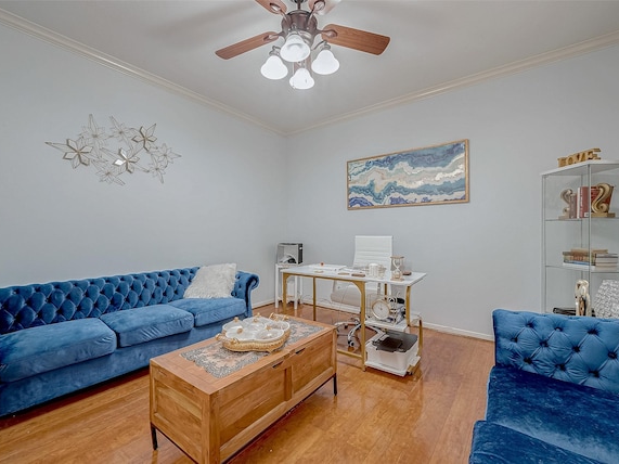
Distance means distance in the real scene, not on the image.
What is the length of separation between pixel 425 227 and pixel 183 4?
326 cm

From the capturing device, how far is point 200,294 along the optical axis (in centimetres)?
307

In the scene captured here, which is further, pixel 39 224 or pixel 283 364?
pixel 39 224

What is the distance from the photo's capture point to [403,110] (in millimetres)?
3688

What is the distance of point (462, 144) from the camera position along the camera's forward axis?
3307 mm

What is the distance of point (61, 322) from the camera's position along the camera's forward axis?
2.20 meters

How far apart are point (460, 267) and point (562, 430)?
7.62ft

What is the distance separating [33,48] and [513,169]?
4.66 meters

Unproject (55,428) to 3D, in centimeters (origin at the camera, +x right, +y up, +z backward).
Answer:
(-157, -122, -166)

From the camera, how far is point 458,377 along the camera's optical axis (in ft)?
7.77

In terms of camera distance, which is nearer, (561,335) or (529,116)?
(561,335)

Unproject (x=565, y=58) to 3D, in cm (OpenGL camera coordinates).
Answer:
(243, 166, -279)

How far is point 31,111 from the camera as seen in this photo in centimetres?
228

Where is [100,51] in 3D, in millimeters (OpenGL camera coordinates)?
(-2019, 1737, -2594)

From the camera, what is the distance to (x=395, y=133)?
3.76 meters

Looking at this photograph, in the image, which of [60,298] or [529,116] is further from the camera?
[529,116]

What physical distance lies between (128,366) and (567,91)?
4.67 metres

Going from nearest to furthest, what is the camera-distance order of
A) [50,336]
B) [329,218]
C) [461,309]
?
[50,336]
[461,309]
[329,218]

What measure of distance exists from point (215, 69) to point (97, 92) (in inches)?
46.3

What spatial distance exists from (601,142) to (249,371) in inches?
140

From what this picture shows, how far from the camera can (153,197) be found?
10.2ft

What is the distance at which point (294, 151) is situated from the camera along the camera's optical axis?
191 inches

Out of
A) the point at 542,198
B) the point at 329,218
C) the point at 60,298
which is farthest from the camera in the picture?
the point at 329,218
